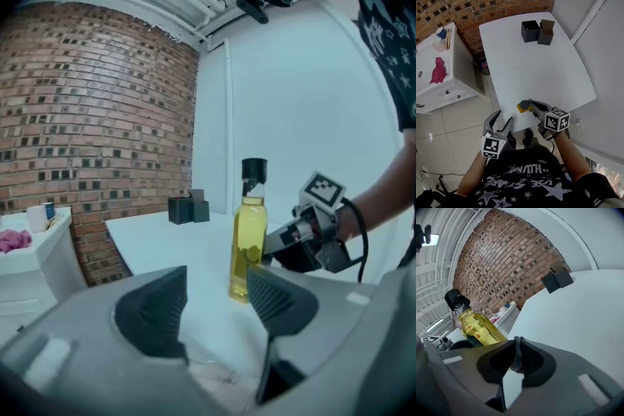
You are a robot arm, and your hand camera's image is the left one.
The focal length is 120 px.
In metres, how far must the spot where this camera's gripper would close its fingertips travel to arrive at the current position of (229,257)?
0.21

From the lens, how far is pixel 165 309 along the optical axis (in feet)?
0.21

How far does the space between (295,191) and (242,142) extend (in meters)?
0.41

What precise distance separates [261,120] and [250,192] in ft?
2.28

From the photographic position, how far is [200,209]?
1.886 ft

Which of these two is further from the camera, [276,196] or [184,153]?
[184,153]

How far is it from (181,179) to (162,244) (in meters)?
0.67

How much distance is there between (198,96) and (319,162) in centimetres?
108.4

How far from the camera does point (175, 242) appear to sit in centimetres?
36.8

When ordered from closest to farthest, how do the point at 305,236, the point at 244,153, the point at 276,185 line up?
the point at 305,236, the point at 276,185, the point at 244,153

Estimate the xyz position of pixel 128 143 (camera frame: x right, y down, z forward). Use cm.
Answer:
(-47.9, -38.7, 61.6)

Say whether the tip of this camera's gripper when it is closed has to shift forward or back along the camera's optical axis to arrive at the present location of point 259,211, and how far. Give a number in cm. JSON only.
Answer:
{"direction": "forward", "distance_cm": 2.1}

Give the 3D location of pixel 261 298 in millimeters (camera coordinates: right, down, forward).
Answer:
(39, 67, 74)

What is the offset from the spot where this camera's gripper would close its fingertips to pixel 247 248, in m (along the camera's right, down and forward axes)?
(0.035, -0.003, 0.029)

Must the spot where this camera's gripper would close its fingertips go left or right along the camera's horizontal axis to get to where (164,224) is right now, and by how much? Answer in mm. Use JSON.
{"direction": "left", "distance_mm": 205}

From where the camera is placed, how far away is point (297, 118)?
1.461 feet

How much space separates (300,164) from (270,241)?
52.8cm

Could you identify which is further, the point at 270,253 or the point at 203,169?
the point at 203,169

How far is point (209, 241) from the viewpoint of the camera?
387 mm

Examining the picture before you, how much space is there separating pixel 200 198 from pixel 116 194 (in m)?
0.50

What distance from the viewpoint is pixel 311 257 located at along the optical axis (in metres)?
0.16

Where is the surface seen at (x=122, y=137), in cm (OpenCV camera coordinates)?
(-50.7, -41.1, 58.0)

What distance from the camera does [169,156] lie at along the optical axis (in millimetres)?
829

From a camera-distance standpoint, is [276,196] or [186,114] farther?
[186,114]

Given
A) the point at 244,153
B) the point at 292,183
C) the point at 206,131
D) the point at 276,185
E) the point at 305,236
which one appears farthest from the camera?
the point at 206,131

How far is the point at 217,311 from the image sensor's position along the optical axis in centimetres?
14.7

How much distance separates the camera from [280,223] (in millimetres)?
569
